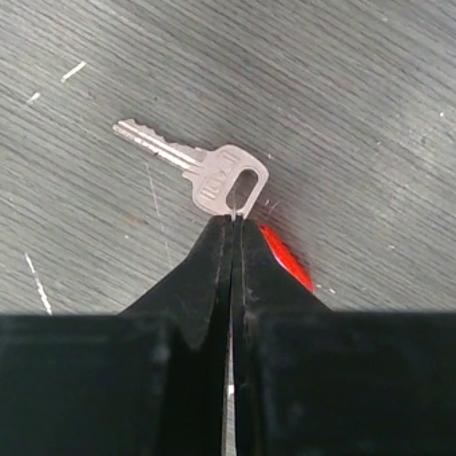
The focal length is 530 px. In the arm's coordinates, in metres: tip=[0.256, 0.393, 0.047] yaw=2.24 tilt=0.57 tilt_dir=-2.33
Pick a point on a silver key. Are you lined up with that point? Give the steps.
Silver key: at (215, 175)
Going straight down, the gripper lands at: (242, 190)
Gap right in the picture ≈ -0.010 m
Gap up in the picture ≈ 0.005 m
Picture right, in the arm's axes = (cos(yaw), sin(yaw)) = (cos(2.24), sin(2.24)) = (-0.620, 0.784)
Picture up, in the arm's axes = (-sin(yaw), cos(yaw)) = (-0.784, -0.620)
Move = gap right × picture right + gap up × picture up = -0.010 × (-0.620, 0.784) + 0.005 × (-0.784, -0.620) = (0.002, -0.011) m
New position = tip + move = (0.256, 0.393) + (0.002, -0.011) = (0.258, 0.382) m
Length of the move = √(0.002² + (-0.011)²) = 0.011 m
Lined up (within 0.02 m)? 0.011 < 0.02, so yes
